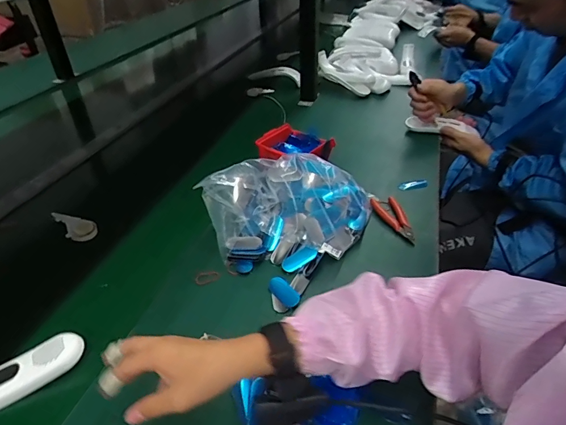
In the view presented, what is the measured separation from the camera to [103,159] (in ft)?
5.48

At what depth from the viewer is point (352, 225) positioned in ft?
2.10

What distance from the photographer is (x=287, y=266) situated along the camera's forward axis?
0.61m

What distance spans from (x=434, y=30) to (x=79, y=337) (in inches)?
57.54

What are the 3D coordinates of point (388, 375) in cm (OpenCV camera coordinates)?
(10.1, 15.6, 37.4)

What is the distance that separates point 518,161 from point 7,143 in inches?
100.52

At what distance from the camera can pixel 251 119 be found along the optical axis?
59.83 inches

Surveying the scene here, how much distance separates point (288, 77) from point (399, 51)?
0.41 meters

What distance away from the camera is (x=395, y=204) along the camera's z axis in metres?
0.71

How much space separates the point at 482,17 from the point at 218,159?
1.19 m

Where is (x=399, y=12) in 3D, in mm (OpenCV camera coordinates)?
(486, -835, 1638)

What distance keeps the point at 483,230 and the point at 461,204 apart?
0.550 feet

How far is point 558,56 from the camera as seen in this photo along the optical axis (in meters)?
0.76

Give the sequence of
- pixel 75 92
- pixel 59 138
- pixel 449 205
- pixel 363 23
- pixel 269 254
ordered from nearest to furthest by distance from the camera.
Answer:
1. pixel 269 254
2. pixel 449 205
3. pixel 75 92
4. pixel 363 23
5. pixel 59 138

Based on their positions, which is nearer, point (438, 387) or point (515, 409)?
point (515, 409)

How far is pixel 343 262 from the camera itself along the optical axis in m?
0.61

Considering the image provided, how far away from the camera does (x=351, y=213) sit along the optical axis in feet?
2.15

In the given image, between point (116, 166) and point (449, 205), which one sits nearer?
point (449, 205)

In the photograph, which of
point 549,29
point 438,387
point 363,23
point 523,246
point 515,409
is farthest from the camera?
point 363,23

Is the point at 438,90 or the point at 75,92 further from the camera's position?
the point at 75,92

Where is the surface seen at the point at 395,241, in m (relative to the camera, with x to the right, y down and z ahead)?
(0.187, 0.048, 0.648)

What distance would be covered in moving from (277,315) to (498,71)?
0.82m

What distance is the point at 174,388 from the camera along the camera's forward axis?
353 mm
